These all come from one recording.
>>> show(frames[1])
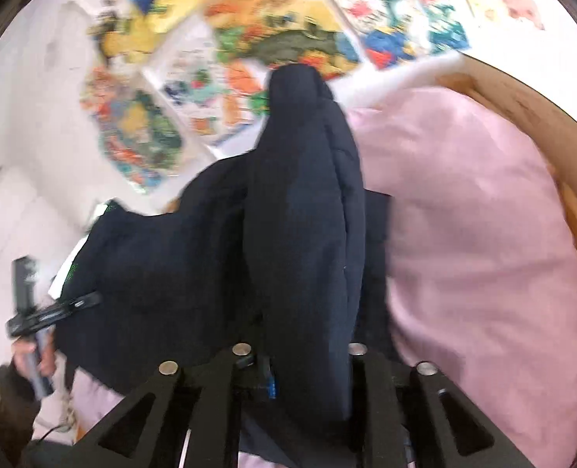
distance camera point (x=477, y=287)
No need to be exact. 16 cm.
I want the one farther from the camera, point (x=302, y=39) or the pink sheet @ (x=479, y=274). Point (x=302, y=39).
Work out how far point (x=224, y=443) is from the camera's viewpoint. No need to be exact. 4 cm.
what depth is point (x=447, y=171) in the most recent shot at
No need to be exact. 23 cm.
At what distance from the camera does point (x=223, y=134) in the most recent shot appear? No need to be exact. 66 cm.
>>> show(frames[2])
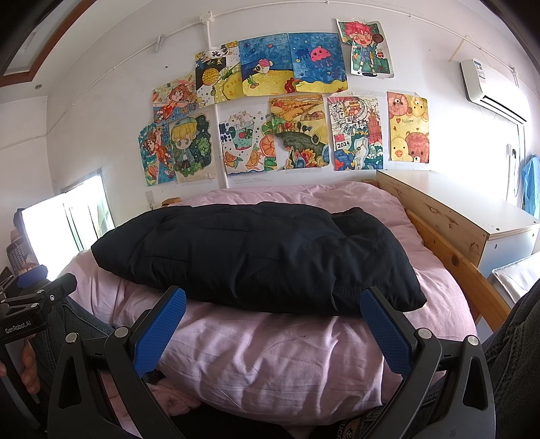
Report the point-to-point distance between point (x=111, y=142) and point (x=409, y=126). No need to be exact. 179 cm.
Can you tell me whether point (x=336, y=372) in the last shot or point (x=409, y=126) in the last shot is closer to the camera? Point (x=336, y=372) in the last shot.
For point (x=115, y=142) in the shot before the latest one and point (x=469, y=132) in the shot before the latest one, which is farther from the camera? Point (x=115, y=142) in the shot before the latest one.
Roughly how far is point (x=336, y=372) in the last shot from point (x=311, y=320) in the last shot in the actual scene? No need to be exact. 9 cm.
